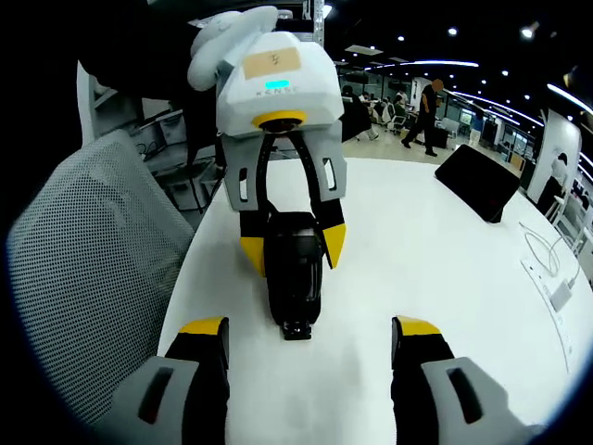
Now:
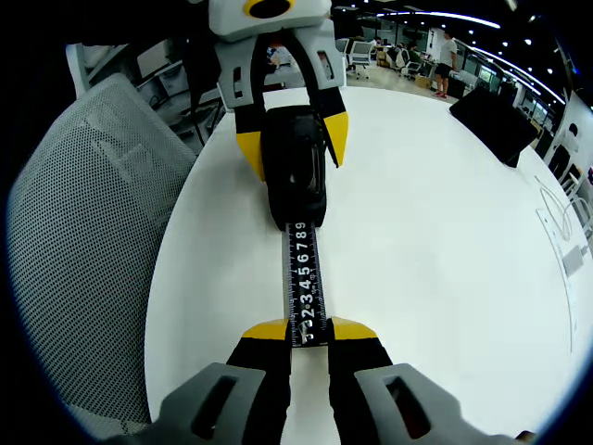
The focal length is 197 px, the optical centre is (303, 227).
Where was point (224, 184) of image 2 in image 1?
[224, 267]
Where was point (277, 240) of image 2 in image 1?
[275, 332]
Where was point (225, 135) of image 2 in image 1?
[223, 209]
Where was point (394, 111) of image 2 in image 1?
[383, 184]
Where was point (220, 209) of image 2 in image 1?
[221, 293]
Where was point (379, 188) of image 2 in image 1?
[369, 275]
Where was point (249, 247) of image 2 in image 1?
[251, 334]
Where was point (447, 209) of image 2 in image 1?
[432, 286]
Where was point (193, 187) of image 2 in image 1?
[192, 265]
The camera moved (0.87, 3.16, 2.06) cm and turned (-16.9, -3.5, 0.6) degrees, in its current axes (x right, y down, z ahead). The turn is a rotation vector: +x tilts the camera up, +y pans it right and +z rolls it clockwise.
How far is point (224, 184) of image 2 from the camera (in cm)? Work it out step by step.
Match in image 1: (224, 267)
Lens distortion: too large to triangulate
Depth by eye ≈ 20.9 cm
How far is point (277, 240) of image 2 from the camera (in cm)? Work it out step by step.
Match in image 1: (275, 332)
Lens distortion: too large to triangulate
Depth by eye ≈ 16.5 cm
